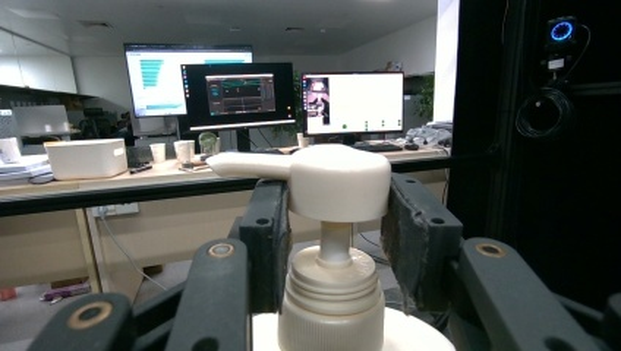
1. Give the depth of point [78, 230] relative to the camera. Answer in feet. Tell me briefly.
Estimated at 4.2 ft.
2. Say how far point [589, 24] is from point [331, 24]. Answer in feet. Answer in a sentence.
It's about 14.6 ft.
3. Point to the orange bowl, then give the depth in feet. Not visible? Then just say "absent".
absent
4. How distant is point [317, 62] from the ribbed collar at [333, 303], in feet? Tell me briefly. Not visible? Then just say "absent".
Around 21.9 ft.
